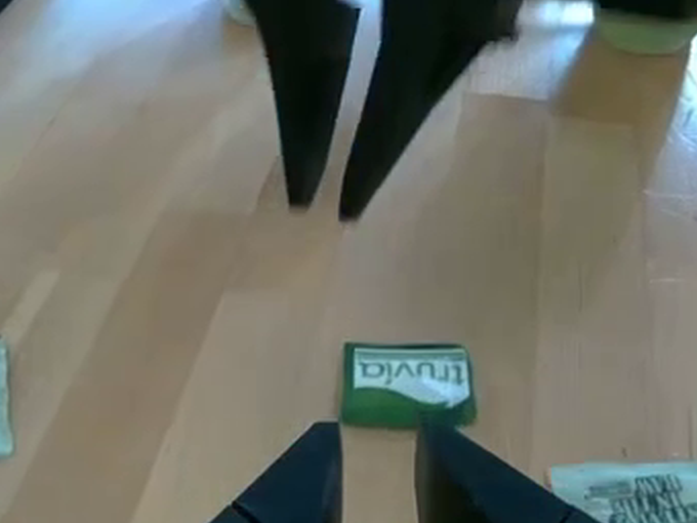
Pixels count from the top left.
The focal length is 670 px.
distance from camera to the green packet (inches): 10.6
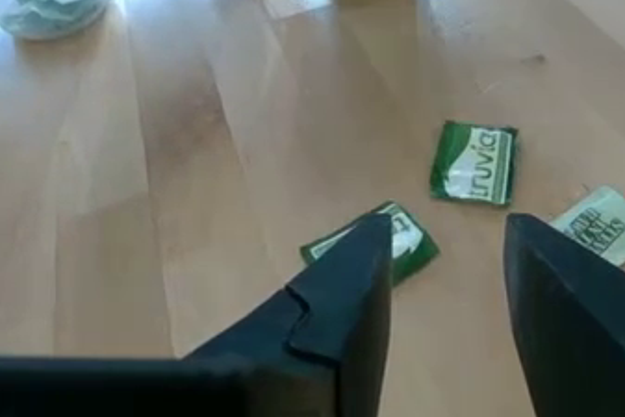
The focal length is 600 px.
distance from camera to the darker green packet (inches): 12.0
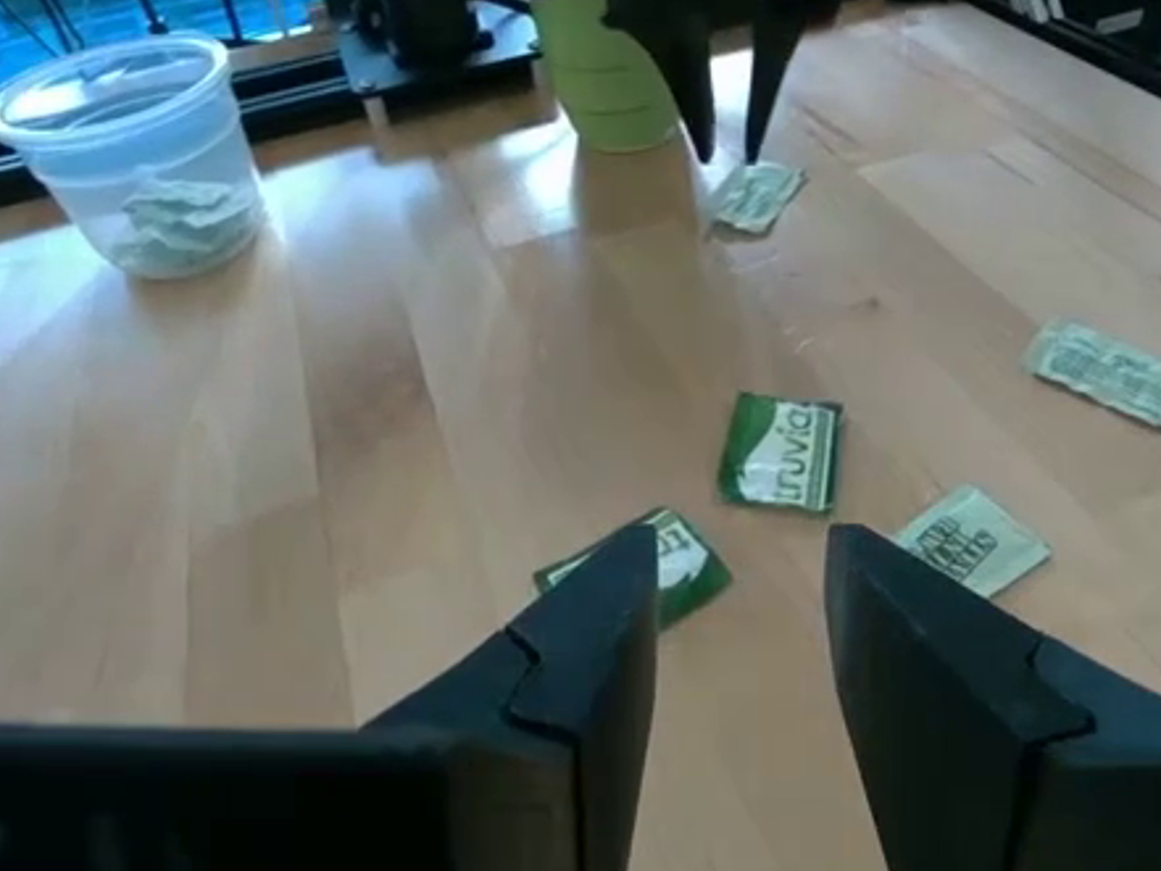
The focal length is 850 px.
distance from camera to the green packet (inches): 12.0
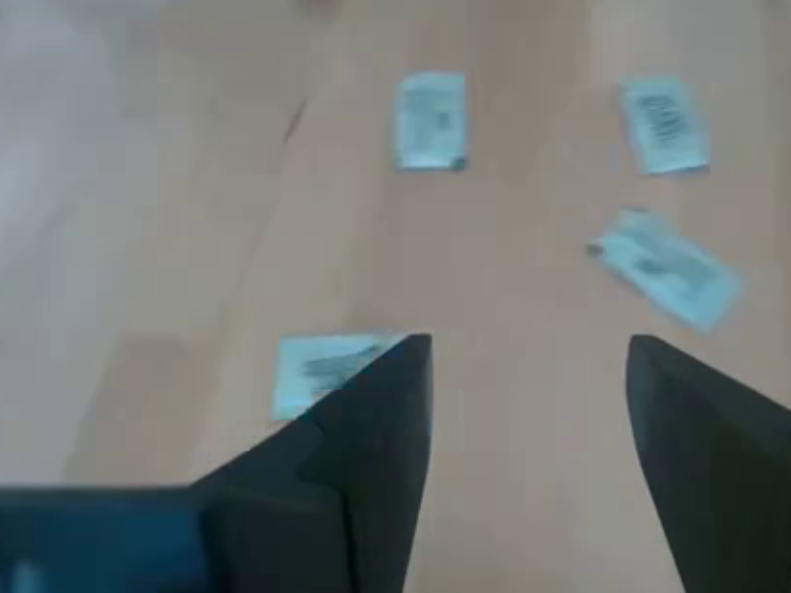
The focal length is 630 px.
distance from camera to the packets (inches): 11.0
